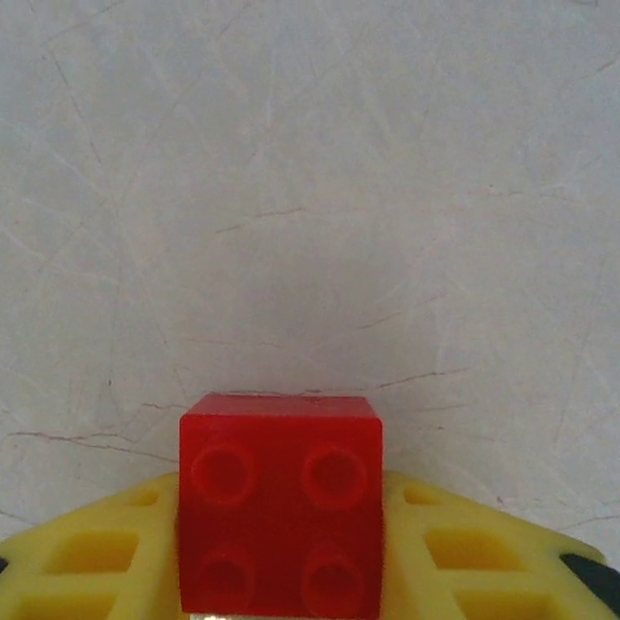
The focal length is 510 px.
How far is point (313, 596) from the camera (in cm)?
7.4
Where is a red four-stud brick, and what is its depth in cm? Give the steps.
Location: (280, 505)
Edge pixels: (179, 504), (381, 508)
Apparent size = √((381 − 179)² + (508 − 504)²) = 202 px
True size ≈ 3.0 cm
Depth = focal length × true size / apparent size = 510 × 3.0 / 202 = 7.6 cm
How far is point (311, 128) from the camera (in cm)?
9.7
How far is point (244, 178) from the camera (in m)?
0.10
